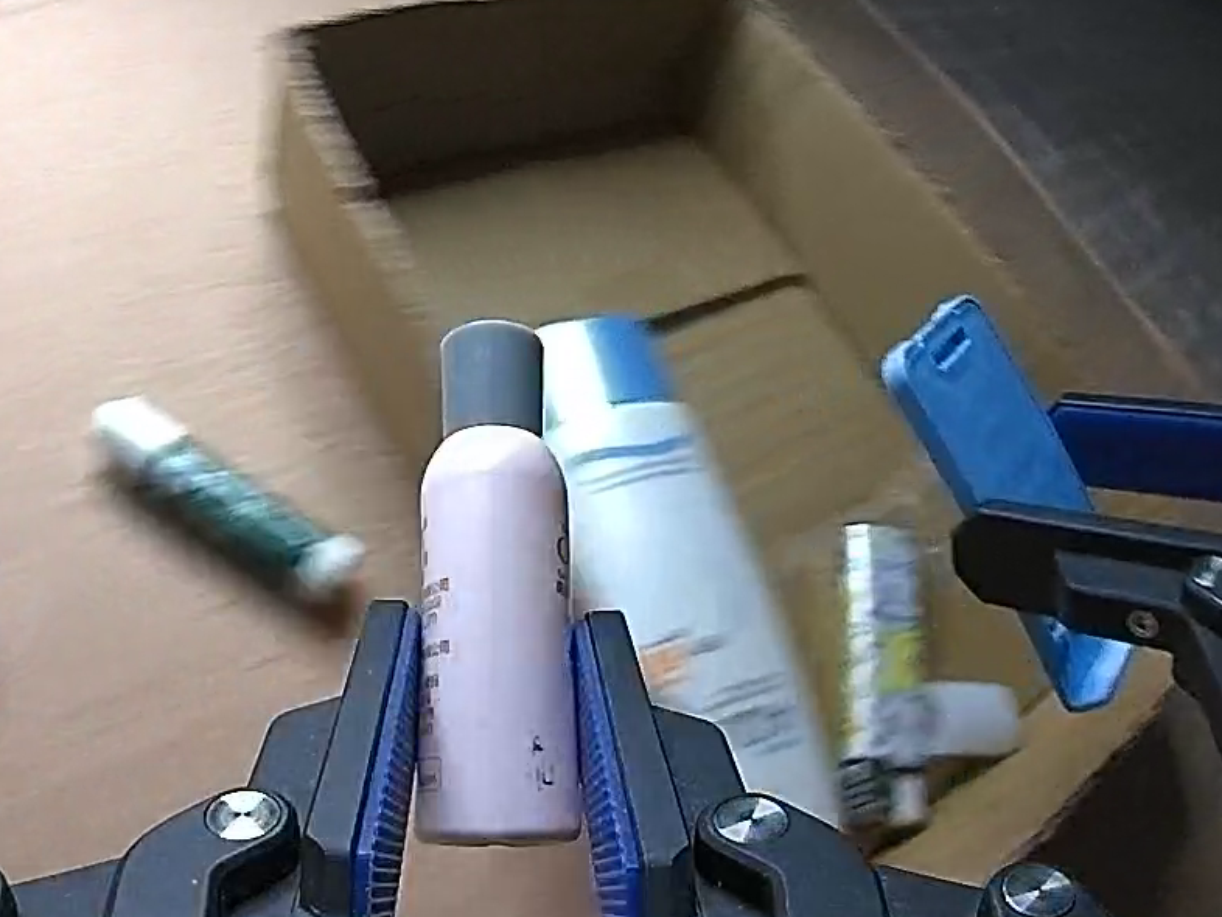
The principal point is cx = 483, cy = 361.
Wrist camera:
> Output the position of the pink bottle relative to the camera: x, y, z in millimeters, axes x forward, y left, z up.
(111, 0, -27)
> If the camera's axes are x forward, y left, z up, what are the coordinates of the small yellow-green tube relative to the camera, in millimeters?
(233, -101, -61)
